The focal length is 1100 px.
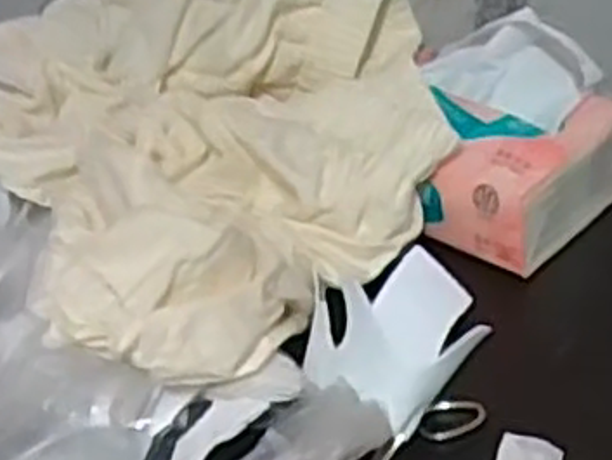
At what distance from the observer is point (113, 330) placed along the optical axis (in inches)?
16.48

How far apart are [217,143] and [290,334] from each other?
4.00 inches

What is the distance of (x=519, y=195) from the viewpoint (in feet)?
1.643

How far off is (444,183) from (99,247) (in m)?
0.176

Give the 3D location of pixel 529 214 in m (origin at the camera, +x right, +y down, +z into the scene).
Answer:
(0.104, -0.007, 0.506)

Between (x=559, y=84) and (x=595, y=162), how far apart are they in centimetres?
4.6

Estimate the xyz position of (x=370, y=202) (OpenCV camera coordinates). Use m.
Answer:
(0.030, -0.013, 0.508)

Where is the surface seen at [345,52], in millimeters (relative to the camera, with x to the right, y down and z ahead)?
(22, -98, 607)

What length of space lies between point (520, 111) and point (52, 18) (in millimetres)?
258

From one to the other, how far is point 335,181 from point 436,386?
4.55 inches

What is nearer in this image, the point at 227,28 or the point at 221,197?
the point at 221,197

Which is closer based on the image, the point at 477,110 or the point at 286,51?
the point at 477,110

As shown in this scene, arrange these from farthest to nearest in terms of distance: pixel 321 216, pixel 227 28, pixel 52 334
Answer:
pixel 227 28, pixel 321 216, pixel 52 334

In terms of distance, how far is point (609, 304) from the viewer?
56.9cm

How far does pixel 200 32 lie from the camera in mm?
590

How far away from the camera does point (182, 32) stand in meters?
0.594

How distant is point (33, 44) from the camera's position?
590 millimetres

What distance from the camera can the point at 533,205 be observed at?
0.505 meters

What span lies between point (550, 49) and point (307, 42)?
13.5 cm

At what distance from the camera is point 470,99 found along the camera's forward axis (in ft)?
1.812

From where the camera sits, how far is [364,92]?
56.2 centimetres

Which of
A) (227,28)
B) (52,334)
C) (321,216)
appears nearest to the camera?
(52,334)

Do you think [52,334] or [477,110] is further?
[477,110]
